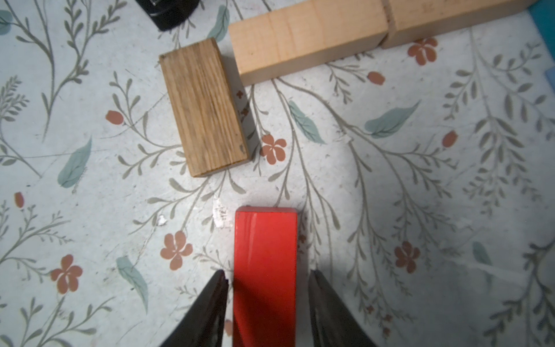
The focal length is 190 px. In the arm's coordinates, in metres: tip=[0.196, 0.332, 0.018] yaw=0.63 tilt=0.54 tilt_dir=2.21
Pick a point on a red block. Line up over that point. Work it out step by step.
Red block: pixel (264, 255)
Where the gripper would land: (270, 281)
Gap right in the picture ≈ -0.003 m
Gap up in the picture ≈ 0.015 m
Picture right, in the arm's axes = (cos(yaw), sin(yaw)) = (cos(0.63), sin(0.63)) = (0.808, 0.589)
Picture up, in the arm's axes = (-sin(yaw), cos(yaw)) = (-0.589, 0.808)
Move = gap right × picture right + gap up × picture up = -0.003 × (0.808, 0.589) + 0.015 × (-0.589, 0.808) = (-0.011, 0.010) m
Target = tip + move = (0.196, 0.332) + (-0.011, 0.010) = (0.185, 0.342) m
Length of the move = √((-0.011)² + 0.010²) = 0.015 m
Lined up before moving (within 0.02 m)? 0.015 < 0.02, so yes
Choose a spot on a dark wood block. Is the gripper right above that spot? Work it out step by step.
Dark wood block: pixel (204, 108)
Where the gripper would land: (270, 281)
Gap right in the picture ≈ -0.032 m
Gap up in the picture ≈ 0.079 m
Picture right, in the arm's axes = (cos(yaw), sin(yaw)) = (cos(0.63), sin(0.63)) = (0.808, 0.589)
Picture up, in the arm's axes = (-sin(yaw), cos(yaw)) = (-0.589, 0.808)
Move = gap right × picture right + gap up × picture up = -0.032 × (0.808, 0.589) + 0.079 × (-0.589, 0.808) = (-0.072, 0.045) m
Target = tip + move = (0.196, 0.332) + (-0.072, 0.045) = (0.124, 0.377) m
Length of the move = √((-0.072)² + 0.045²) = 0.085 m
Lined up (within 0.02 m)? 0.085 ≥ 0.02, so no
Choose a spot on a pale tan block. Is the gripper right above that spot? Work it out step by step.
Pale tan block: pixel (305, 39)
Where the gripper would land: (270, 281)
Gap right in the picture ≈ 0.018 m
Gap up in the picture ≈ 0.111 m
Picture right, in the arm's axes = (cos(yaw), sin(yaw)) = (cos(0.63), sin(0.63)) = (0.808, 0.589)
Picture up, in the arm's axes = (-sin(yaw), cos(yaw)) = (-0.589, 0.808)
Move = gap right × picture right + gap up × picture up = 0.018 × (0.808, 0.589) + 0.111 × (-0.589, 0.808) = (-0.051, 0.100) m
Target = tip + move = (0.196, 0.332) + (-0.051, 0.100) = (0.145, 0.432) m
Length of the move = √((-0.051)² + 0.100²) = 0.112 m
Lined up (within 0.02 m)? 0.112 ≥ 0.02, so no
